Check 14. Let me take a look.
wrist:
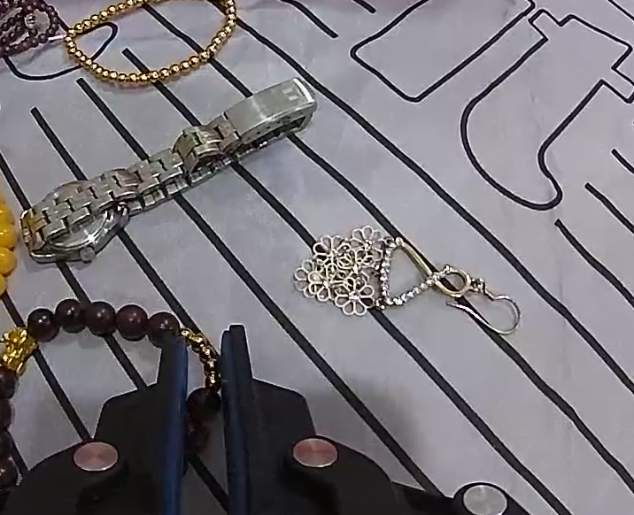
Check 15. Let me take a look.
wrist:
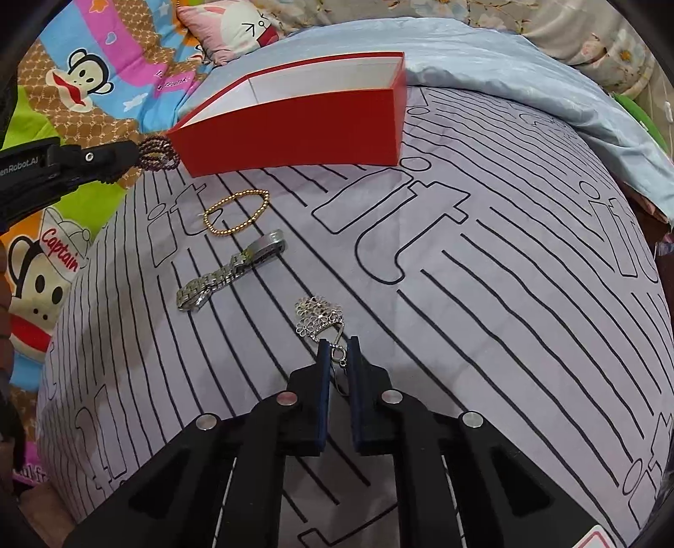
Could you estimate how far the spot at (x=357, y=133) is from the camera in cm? 17.1 cm
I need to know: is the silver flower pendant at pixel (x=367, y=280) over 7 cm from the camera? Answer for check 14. Yep
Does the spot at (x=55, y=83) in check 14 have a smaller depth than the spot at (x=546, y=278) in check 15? Nope
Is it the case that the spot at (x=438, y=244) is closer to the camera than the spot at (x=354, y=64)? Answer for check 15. Yep
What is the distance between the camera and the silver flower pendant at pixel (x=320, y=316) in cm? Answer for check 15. 14.1 cm
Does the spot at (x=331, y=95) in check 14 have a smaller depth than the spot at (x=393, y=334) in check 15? Nope
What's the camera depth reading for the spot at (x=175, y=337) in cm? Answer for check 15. 15.1 cm
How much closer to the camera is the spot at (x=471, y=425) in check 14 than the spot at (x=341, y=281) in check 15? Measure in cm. 2.5 cm
